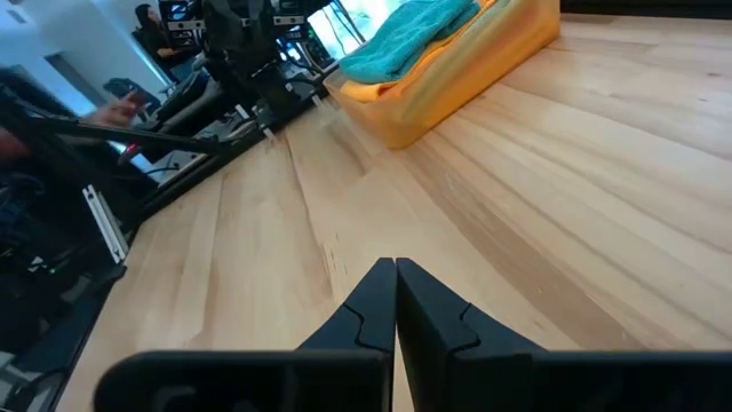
[request] From this vantage point, how far off is point (693, 104)?
[reply] ~0.251 metres.
[request] Which is more close to camera, point (378, 248) or point (78, 373)?
[reply] Point (378, 248).
[request] How much farther into the scene does point (655, 21) lie than point (653, 248)?
[reply] ~0.149 metres.
[request] farther from camera: point (488, 95) or point (196, 235)?
[reply] Point (196, 235).
